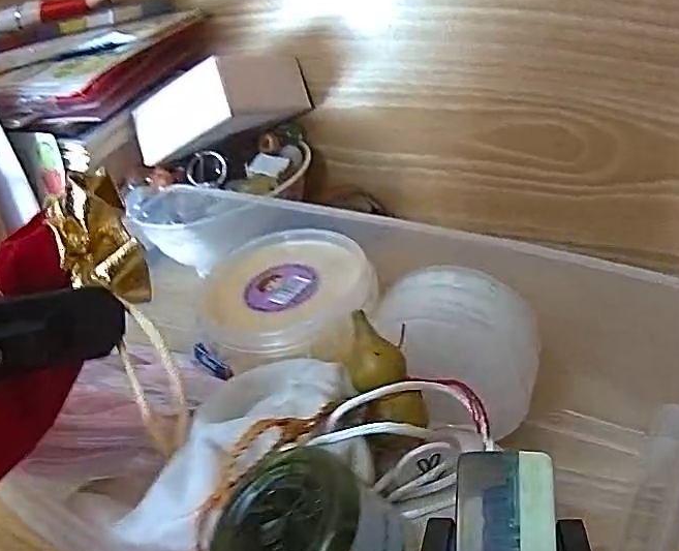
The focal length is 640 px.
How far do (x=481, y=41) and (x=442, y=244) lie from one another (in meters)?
0.14

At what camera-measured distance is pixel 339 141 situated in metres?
0.38

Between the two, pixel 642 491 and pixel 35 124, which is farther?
pixel 35 124

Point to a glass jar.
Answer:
(281, 530)

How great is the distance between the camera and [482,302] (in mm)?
213

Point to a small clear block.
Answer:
(505, 530)

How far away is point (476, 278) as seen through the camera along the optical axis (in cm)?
21.8

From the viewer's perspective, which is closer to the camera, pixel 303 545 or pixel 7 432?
pixel 303 545

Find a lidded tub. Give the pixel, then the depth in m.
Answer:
(286, 298), 0.233 m

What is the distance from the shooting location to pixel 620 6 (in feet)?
0.87

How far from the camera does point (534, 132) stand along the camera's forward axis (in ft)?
1.06

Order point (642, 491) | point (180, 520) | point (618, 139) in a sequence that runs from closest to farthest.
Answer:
point (180, 520), point (642, 491), point (618, 139)

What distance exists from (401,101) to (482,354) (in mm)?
191

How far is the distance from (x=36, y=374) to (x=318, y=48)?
263 mm

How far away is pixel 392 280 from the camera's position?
0.839ft

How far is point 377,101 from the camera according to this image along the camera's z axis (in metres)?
0.36

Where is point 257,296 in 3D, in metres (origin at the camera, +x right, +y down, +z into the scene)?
(-0.030, 0.007, 0.237)

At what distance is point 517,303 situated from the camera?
0.22 meters

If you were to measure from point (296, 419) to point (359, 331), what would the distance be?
3.7cm

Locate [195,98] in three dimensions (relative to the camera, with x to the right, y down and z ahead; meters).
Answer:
(-0.077, -0.092, 0.320)
